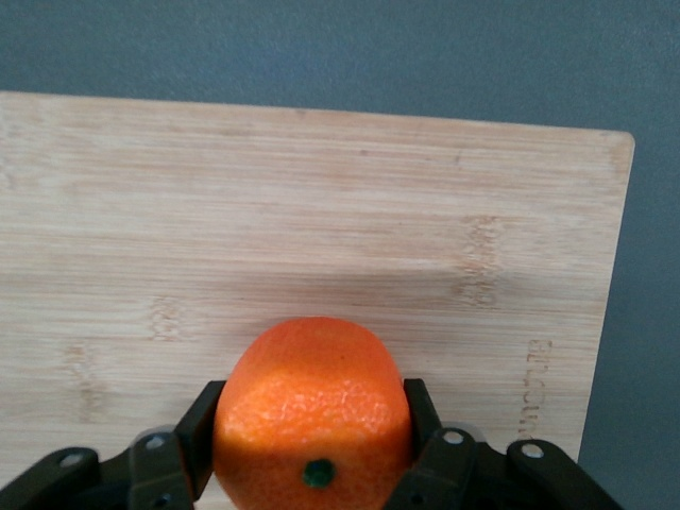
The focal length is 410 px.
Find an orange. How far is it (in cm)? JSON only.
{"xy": [312, 432], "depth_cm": 11.3}
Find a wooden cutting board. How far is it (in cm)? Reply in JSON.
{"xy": [168, 228], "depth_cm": 15.6}
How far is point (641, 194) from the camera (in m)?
0.17
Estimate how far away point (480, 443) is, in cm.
11.6
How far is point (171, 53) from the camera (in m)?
0.16
